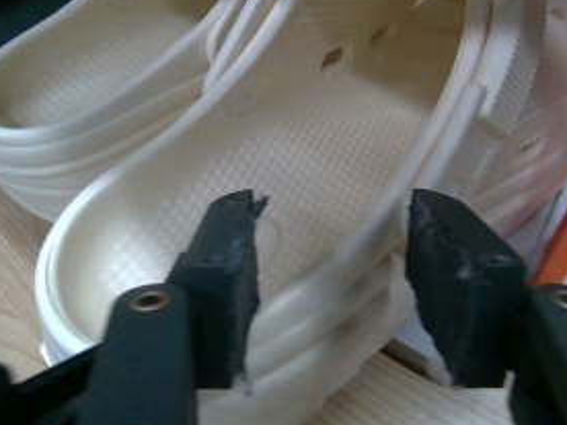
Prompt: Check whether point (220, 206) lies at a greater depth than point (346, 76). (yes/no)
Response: No.

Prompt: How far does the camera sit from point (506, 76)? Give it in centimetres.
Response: 11.0 centimeters.

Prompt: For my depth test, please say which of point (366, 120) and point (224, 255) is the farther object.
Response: Point (366, 120).

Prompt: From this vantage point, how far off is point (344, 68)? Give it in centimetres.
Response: 18.1 centimeters.

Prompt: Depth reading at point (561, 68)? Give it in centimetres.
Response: 13.7 centimeters.

